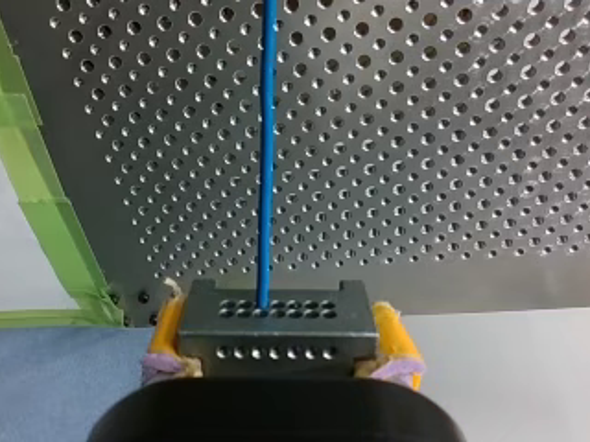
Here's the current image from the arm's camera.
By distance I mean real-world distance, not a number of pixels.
(1) How much distance lies between point (432, 177) and point (58, 310), point to point?
Solution: 14.7 inches.
(2) In three-dimensional space, how far apart are point (507, 284) and point (526, 98)?
Solution: 6.5 inches.
(3) How far does point (526, 98) lie from the point of view of this shot?
Solution: 14.7 inches.
(4) Point (306, 56) and point (507, 284): which is further from the camera?
Solution: Point (507, 284).
(5) Depth to point (192, 139), please.
Solution: 15.7 inches.
(6) Does the camera see point (58, 310) from a shorter distance than point (520, 207)? (yes/no)
Solution: No.
(7) Is point (432, 177) more than 30 inches from where the picture was taken? (yes/no)
Solution: No.
